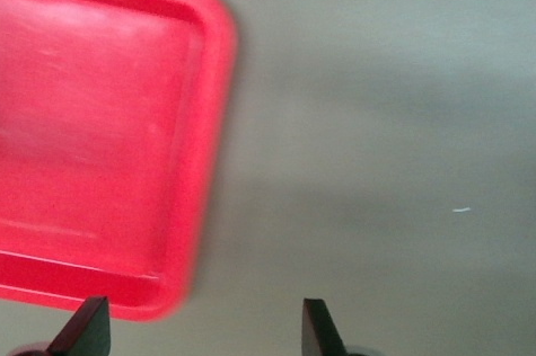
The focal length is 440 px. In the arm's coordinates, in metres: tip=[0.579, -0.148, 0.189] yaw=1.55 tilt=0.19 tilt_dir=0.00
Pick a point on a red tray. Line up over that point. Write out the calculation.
Red tray: at (64, 196)
Spot straight below the gripper: (218, 178)
Gap right in the image ≈ -0.126 m
Gap up in the image ≈ -0.013 m
Image right, in the arm's axes = (cos(yaw), sin(yaw)) = (cos(1.55), sin(1.55)) = (0.021, 1.000)
Image up, in the arm's axes = (-sin(yaw), cos(yaw)) = (-1.000, 0.021)
Move = gap right × image right + gap up × image up = -0.126 × (0.021, 1.000) + (-0.013) × (-1.000, 0.021) = (0.010, -0.126) m
New position = tip + move = (0.579, -0.148) + (0.010, -0.126) = (0.589, -0.274) m
Length of the move = √(0.010² + (-0.126)²) = 0.126 m
Lined up before moving (within 0.02 m)? 0.126 ≥ 0.02, so no
